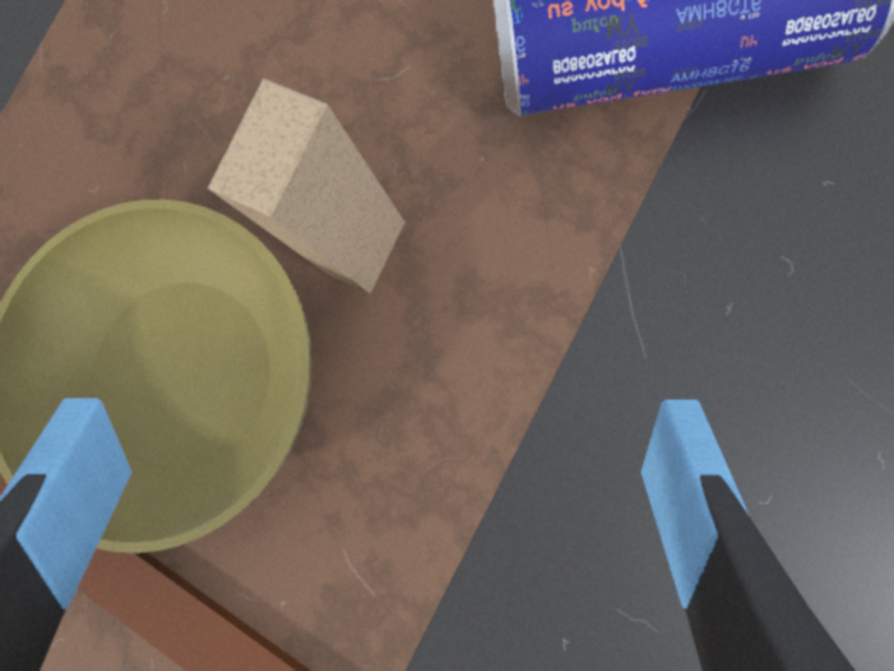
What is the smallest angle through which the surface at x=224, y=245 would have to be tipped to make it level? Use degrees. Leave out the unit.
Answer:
52
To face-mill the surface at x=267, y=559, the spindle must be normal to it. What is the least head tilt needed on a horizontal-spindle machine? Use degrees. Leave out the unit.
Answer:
90
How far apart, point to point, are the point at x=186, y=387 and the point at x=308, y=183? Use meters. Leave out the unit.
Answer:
0.129
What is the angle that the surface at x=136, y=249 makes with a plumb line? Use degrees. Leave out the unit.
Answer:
44
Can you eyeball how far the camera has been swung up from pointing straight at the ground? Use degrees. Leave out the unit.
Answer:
11
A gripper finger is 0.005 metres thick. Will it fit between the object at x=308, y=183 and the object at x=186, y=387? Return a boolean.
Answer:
True
